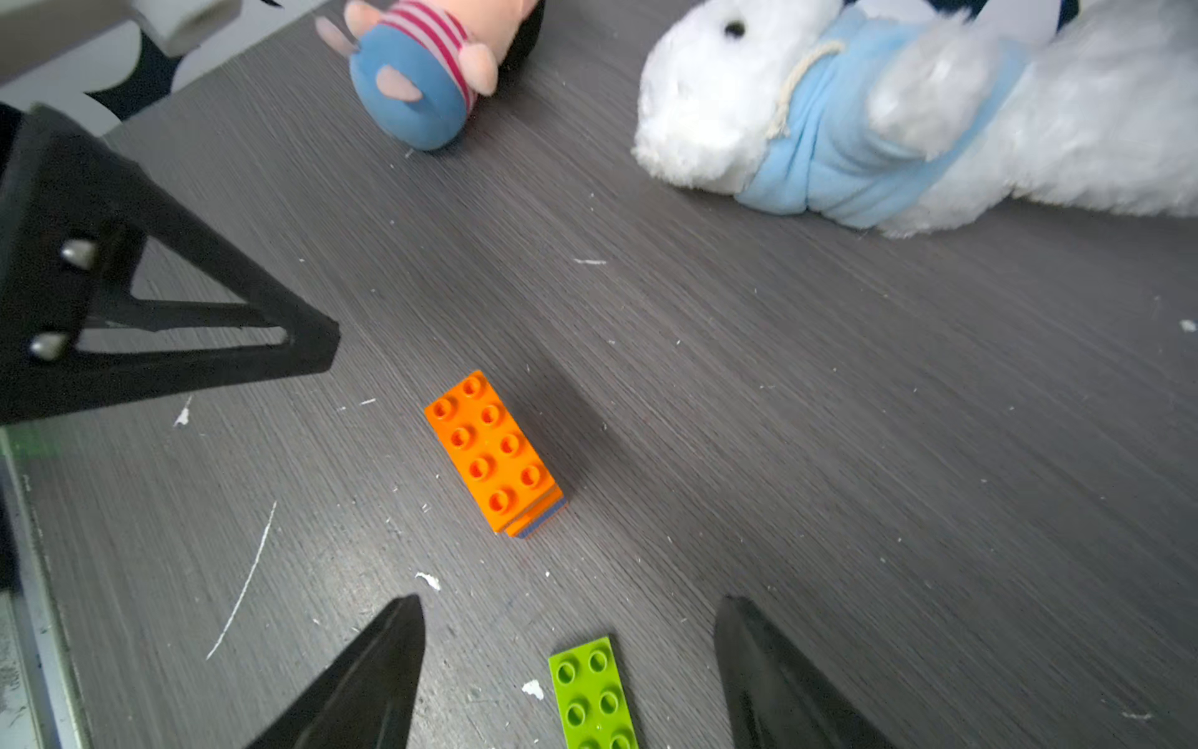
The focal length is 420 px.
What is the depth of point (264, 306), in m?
0.126
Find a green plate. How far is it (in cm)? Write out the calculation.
Position in the image: (594, 694)
Edges: (559, 708), (624, 692)
Size in pixels = √((624 - 559)² + (708 - 692)²) = 67 px
Real size ≈ 3.1 cm
Distance from the camera = focal length × real size / size in pixels = 420 × 3.1 / 67 = 19.4 cm
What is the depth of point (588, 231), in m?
0.302
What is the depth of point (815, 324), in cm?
25.9
